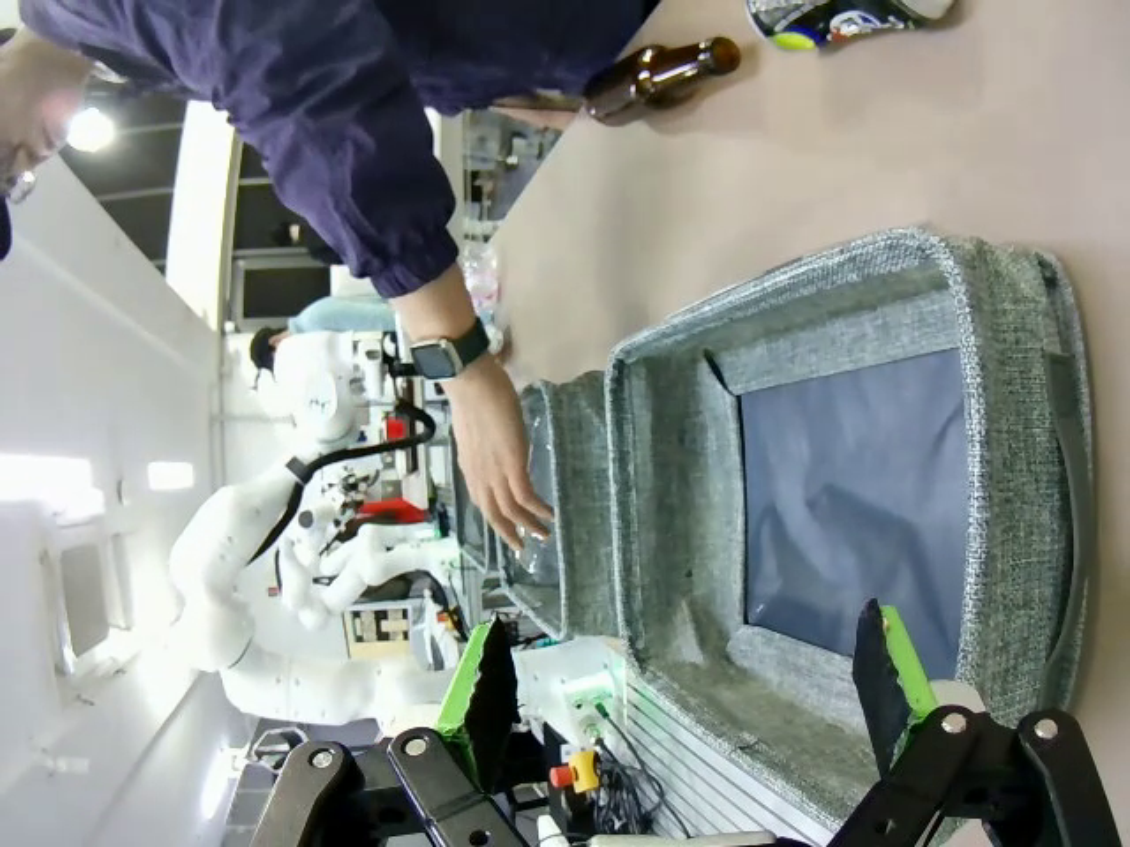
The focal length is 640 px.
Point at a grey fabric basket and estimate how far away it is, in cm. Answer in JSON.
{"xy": [571, 604], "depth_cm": 49.5}
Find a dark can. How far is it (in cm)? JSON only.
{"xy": [795, 25], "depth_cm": 26.7}
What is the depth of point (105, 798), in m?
2.116
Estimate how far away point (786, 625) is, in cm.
36.6
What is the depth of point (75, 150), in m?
3.923
